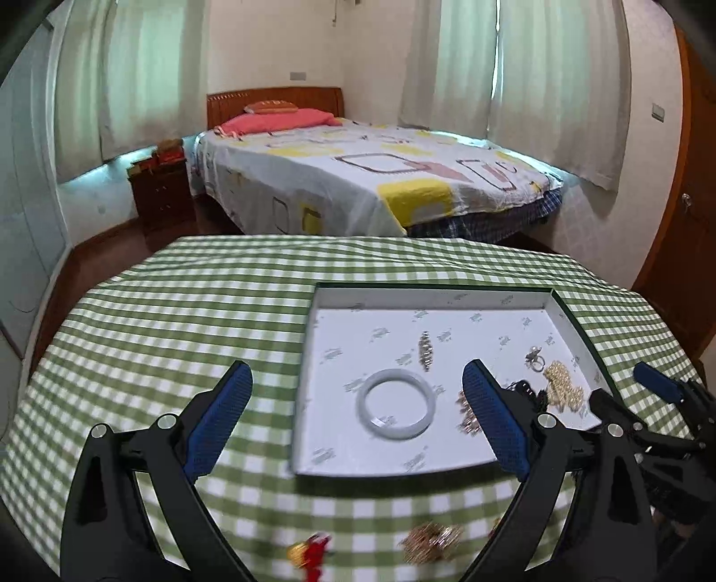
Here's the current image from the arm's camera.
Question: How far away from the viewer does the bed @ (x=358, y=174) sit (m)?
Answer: 0.571

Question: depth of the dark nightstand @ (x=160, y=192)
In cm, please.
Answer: 148.3

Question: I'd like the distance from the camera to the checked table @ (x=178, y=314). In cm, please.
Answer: 30.2

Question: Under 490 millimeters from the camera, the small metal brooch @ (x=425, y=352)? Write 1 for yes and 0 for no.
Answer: 1

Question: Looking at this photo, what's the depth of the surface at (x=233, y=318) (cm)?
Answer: 30.4

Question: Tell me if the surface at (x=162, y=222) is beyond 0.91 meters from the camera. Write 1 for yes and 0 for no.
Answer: 1

